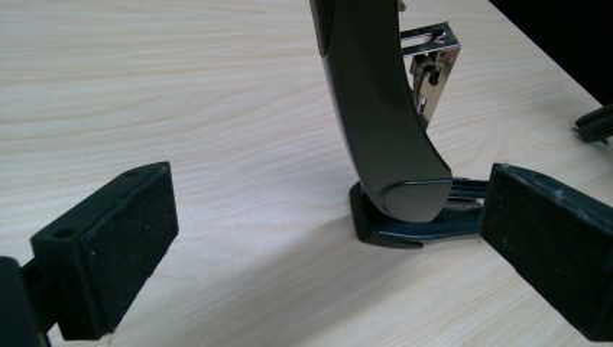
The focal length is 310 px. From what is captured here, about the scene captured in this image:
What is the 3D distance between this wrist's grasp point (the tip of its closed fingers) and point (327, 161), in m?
0.143

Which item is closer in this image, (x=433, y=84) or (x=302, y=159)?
(x=433, y=84)

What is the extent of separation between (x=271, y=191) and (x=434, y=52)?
14.5cm

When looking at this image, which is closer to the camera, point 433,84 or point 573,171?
point 433,84

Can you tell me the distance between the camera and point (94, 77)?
233mm

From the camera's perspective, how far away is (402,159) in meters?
0.140

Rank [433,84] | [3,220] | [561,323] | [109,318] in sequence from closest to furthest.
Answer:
[109,318], [433,84], [3,220], [561,323]

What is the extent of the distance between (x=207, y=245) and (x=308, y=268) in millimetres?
65

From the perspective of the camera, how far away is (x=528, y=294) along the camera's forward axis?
0.241 m

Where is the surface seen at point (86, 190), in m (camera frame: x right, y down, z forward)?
(-0.133, 0.010, 0.188)

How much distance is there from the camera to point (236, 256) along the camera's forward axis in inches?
7.59

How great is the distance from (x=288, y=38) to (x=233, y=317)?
271 mm

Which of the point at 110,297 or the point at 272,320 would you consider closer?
the point at 110,297

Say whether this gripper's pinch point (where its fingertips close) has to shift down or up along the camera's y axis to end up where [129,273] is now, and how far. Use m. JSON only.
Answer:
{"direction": "down", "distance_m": 0.021}

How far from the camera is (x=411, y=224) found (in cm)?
22.8

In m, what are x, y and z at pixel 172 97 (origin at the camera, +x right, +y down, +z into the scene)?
(-0.104, -0.059, 0.244)

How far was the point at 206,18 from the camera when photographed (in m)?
0.308

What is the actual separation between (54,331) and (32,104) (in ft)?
0.495

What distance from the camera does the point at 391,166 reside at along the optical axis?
14.4 cm

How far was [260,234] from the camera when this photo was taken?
205mm

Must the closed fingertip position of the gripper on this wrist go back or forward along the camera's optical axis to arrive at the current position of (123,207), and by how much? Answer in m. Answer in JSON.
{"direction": "back", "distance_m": 0.043}

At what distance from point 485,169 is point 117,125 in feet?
1.050

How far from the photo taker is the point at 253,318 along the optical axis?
177 mm

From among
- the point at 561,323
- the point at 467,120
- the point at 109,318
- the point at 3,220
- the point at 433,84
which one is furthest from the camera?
the point at 467,120

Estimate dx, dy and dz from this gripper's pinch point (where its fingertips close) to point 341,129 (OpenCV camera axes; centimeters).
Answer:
(0.5, -2.0, 1.6)

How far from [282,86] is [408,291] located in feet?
0.651

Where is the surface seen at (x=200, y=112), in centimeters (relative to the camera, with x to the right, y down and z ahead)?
(-8.3, -4.8, 24.4)
